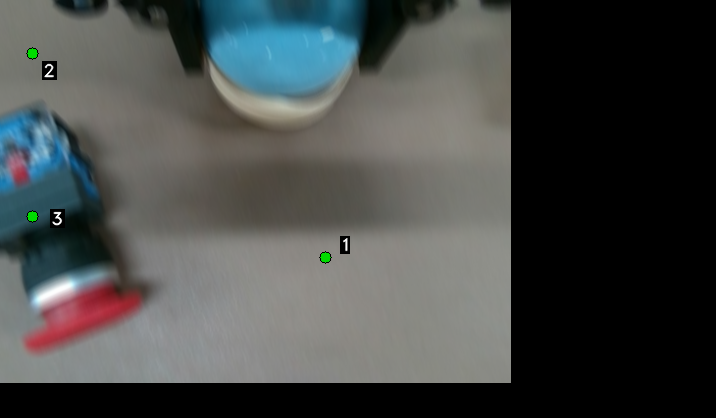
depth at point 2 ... 0.17 meters.
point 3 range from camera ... 0.12 meters.
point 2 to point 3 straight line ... 0.08 meters.
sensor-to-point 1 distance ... 0.16 meters.
